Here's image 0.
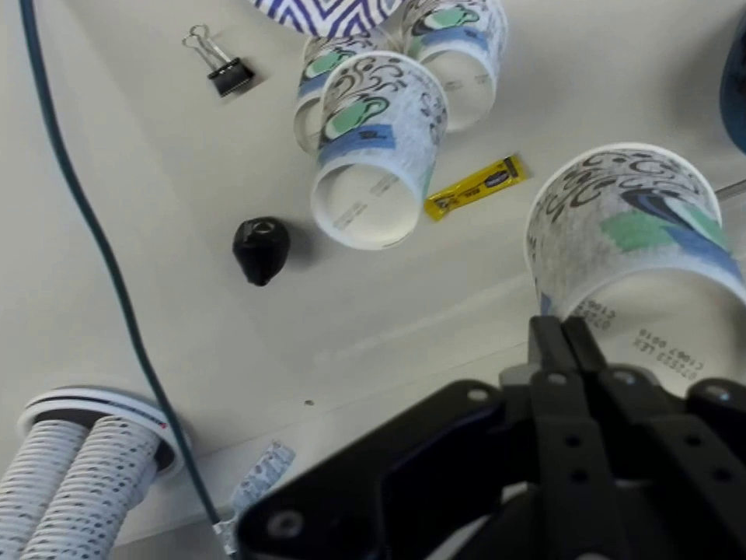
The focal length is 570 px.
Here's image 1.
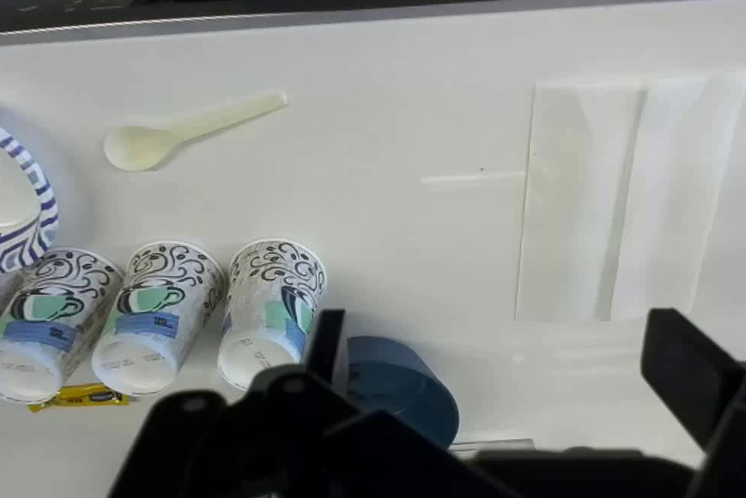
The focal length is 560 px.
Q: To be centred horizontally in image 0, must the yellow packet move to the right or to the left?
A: left
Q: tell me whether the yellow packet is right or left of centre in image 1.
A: left
